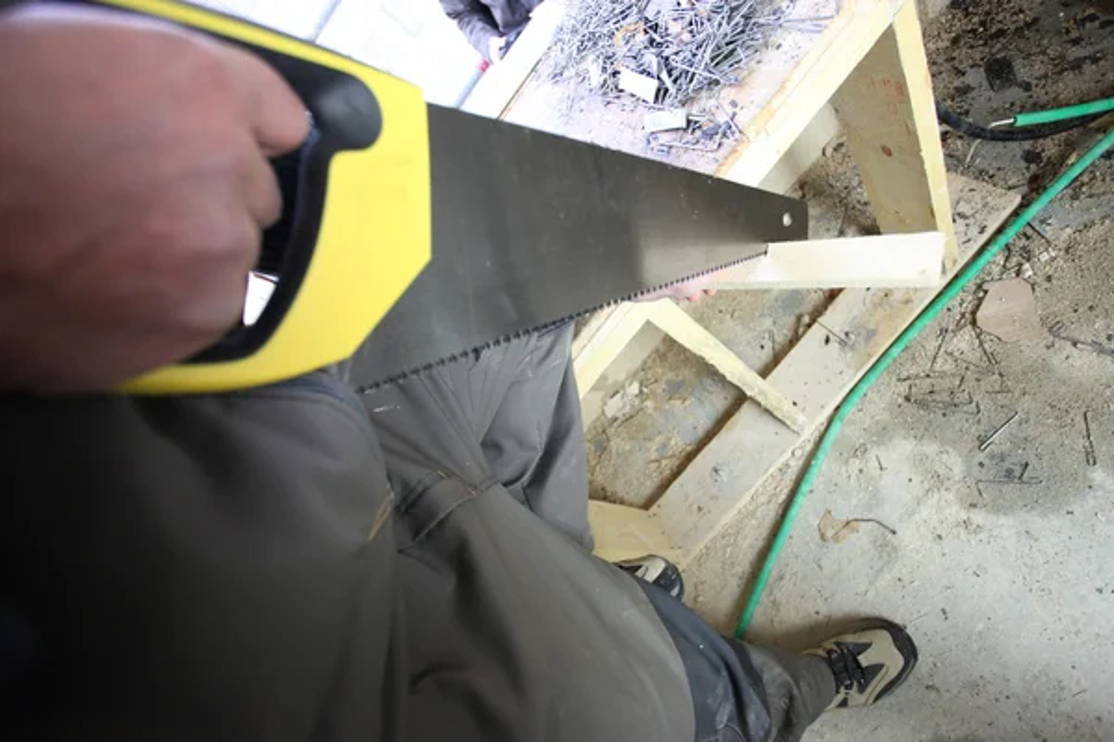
Question: Determine the physical width of the debris on floor at (1010, 310).
(A) 0.4 ft
(B) 0.8 ft
(C) 1.1 ft
(D) 0.5 ft
Answer: A

Question: How far is the wooden board at (808, 386) from me, looking through this camera?
(A) 1.0 ft
(B) 4.7 ft
(C) 2.2 ft
(D) 10.3 ft
Answer: B

Question: the wooden board at (808, 386) how wide
(A) 0.4 ft
(B) 0.7 ft
Answer: A

Question: Quick check: the sneaker at (867, 663) wider than 0.26 ft?
(A) Yes
(B) No
Answer: A

Question: which one closer to camera, the sneaker at (867, 663) or the saw blade?
(A) the sneaker
(B) the saw blade
Answer: B

